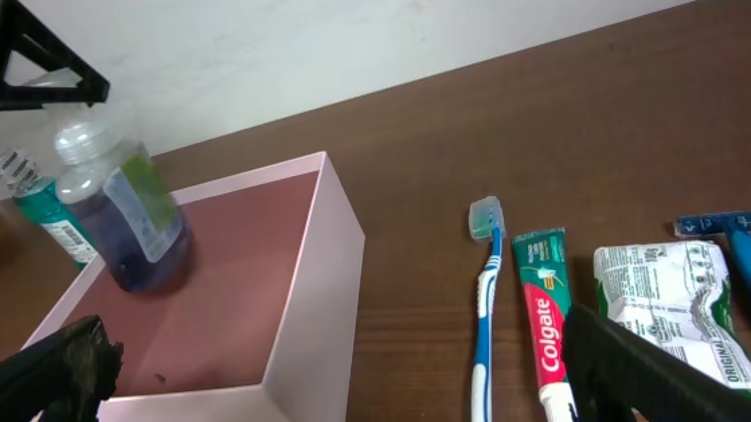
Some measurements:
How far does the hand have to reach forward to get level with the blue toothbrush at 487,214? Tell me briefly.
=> Something like 21.6 centimetres.
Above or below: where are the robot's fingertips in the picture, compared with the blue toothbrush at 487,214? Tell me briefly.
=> In the picture, the robot's fingertips are below the blue toothbrush at 487,214.
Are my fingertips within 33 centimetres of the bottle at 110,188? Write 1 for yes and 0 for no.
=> 1
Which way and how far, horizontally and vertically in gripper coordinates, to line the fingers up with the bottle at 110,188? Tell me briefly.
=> You'd move 14.7 centimetres left and 6.2 centimetres down.
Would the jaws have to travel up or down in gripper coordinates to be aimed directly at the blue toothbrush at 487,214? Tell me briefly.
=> Go down.
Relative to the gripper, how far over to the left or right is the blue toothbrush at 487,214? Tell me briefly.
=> Looks like 12.6 centimetres right.
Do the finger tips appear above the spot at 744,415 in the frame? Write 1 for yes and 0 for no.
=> 1.
